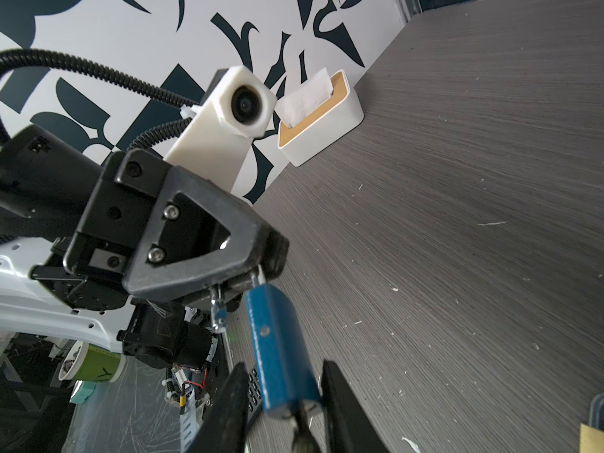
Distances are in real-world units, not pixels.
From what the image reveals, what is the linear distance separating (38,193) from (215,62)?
48.5cm

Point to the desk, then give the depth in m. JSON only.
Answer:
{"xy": [488, 235], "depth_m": 0.273}

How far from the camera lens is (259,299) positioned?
79 millimetres

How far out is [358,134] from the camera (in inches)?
19.77

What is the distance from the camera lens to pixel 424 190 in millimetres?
346

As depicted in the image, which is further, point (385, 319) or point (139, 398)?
point (139, 398)

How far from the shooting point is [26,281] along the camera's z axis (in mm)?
220

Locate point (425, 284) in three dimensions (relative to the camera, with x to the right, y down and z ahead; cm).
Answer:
(13.3, 5.9, 28.5)

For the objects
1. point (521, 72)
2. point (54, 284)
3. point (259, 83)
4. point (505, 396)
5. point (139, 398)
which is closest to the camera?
point (259, 83)

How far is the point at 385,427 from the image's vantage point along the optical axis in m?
0.241

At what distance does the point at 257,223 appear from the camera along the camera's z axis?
3.68 inches

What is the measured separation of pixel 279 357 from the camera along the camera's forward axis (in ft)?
0.225

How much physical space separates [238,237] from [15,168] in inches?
6.10

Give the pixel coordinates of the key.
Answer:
(299,432)

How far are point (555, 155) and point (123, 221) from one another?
38.3 cm

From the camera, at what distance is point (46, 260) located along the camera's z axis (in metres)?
0.215

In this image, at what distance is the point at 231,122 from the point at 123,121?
0.488 m

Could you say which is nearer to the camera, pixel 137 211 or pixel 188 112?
pixel 137 211

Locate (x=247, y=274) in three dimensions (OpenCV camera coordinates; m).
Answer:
(-0.023, 0.019, 0.105)
